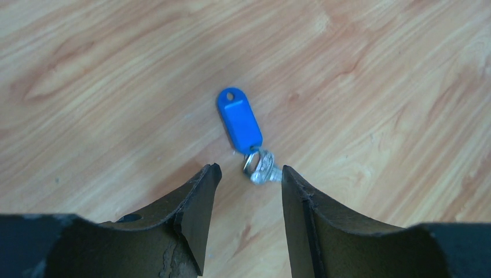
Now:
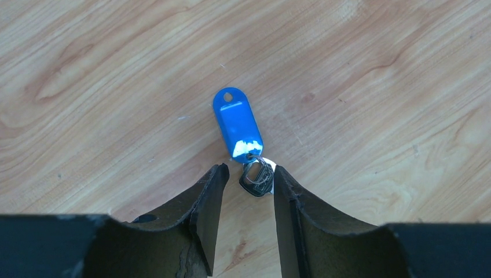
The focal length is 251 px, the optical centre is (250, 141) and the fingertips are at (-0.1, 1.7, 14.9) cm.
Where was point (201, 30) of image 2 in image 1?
[202, 35]
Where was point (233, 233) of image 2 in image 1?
[239, 219]
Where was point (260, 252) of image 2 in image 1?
[263, 234]
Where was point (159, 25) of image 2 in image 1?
[163, 28]
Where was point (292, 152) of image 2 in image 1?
[284, 143]
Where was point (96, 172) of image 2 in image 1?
[100, 174]
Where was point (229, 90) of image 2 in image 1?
[231, 90]
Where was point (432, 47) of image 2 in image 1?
[377, 58]
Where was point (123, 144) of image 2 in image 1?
[129, 143]
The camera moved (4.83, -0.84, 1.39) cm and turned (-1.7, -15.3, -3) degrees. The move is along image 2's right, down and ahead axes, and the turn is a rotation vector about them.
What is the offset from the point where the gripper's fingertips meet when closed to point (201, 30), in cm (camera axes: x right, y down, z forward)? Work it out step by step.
In image 1: (202, 35)
Lens distortion: small
With the camera's turn undone = (202, 35) rotated by (1.7, 15.3, 3) degrees = (275, 27)
Parallax in x = 275 - 201 = 74 px
Pixels from centre = 275 - 250 = 25 px
Depth = (focal length * move right - pixels from centre * move ahead) / parallax = (251 * 4.83 - 25 * 1.39) / 74 = (1212.33 - 34.75) / 74 = 1177.58 / 74 = 15.9 cm
Right of the camera = (x - centre x) * depth / focal length = (201 - 250) * 15.9 / 251 = -3.1 cm
Down from the camera = (y - centre y) * depth / focal length = (30 - 141) * 15.9 / 251 = -7.0 cm
Offset = (right, down, depth) - fingertips = (-3.1, -7.0, 15.9) - (-0.1, 1.7, 14.9) = (-3.0, -8.7, 1.0) cm
If I closed now, would that point be between the fingertips? no
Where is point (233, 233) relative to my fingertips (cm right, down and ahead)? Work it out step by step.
In image 1: (239, 219)
Lens distortion: small
With the camera's turn undone = (239, 219) rotated by (1.7, 15.3, 3) degrees = (303, 214)
Parallax in x = 303 - 233 = 70 px
Pixels from centre = 303 - 250 = 53 px
Depth = (focal length * move right - pixels from centre * move ahead) / parallax = (251 * 4.83 - 53 * 1.39) / 70 = (1212.33 - 73.67) / 70 = 1138.66 / 70 = 16.3 cm
Right of the camera = (x - centre x) * depth / focal length = (233 - 250) * 16.3 / 251 = -1.1 cm
Down from the camera = (y - centre y) * depth / focal length = (233 - 141) * 16.3 / 251 = 6.0 cm
Offset = (right, down, depth) - fingertips = (-1.1, 6.0, 16.3) - (-0.1, 1.7, 14.9) = (-1.0, 4.3, 1.4) cm
If I closed now, would that point be between the fingertips? no
